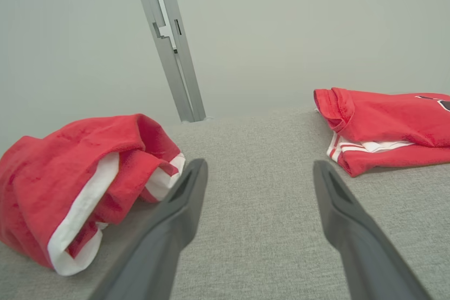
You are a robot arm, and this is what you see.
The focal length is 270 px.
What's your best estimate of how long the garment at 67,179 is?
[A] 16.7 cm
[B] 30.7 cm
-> [A]
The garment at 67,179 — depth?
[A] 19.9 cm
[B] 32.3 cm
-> [A]
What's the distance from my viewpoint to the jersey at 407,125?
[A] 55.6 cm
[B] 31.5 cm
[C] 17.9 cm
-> [B]
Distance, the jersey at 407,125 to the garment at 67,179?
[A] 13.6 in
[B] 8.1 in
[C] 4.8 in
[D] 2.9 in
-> [A]
